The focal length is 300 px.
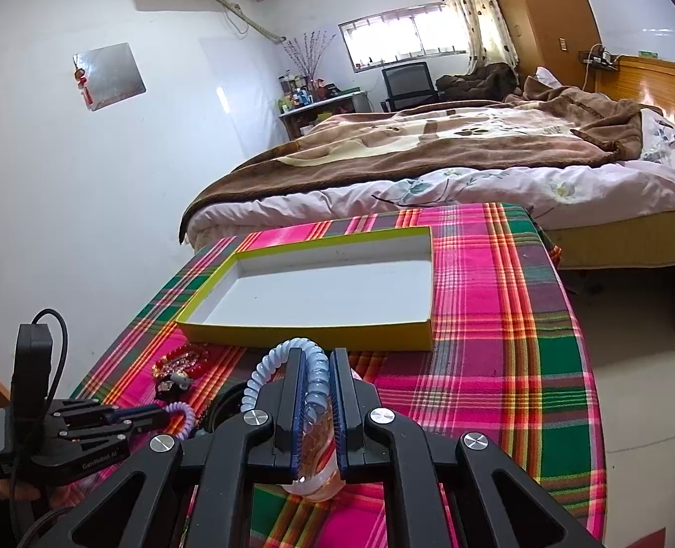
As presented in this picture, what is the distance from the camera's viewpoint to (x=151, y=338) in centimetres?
36.3

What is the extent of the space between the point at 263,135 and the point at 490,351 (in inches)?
99.57

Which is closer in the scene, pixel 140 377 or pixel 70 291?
pixel 140 377

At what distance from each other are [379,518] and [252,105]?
2.65 metres

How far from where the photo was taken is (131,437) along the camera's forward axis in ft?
0.57

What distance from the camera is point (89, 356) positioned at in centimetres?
104.3

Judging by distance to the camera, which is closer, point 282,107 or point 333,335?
point 333,335

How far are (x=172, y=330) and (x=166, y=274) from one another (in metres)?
1.35

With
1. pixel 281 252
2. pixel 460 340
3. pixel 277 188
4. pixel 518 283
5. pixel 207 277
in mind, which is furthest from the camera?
pixel 277 188

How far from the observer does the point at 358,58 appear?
2379 millimetres

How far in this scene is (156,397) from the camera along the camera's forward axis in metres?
0.25

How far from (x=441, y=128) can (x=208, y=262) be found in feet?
3.66

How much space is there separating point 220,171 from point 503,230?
6.418 ft

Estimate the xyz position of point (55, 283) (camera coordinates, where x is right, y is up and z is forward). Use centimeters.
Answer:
(-124.2, -3.3, 90.9)

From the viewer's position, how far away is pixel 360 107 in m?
2.42

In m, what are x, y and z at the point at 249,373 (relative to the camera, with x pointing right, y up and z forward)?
(-0.082, -0.094, 0.267)

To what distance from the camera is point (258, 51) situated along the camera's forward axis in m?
2.20

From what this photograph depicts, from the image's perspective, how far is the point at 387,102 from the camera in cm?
237.9

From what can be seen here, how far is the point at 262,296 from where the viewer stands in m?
0.37

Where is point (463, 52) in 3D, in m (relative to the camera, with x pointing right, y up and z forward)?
(1.187, 2.005, 2.038)

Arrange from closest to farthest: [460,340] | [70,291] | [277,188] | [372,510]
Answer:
[372,510] → [460,340] → [277,188] → [70,291]

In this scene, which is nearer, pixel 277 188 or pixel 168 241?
pixel 277 188

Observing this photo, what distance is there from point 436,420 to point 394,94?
9.316 feet
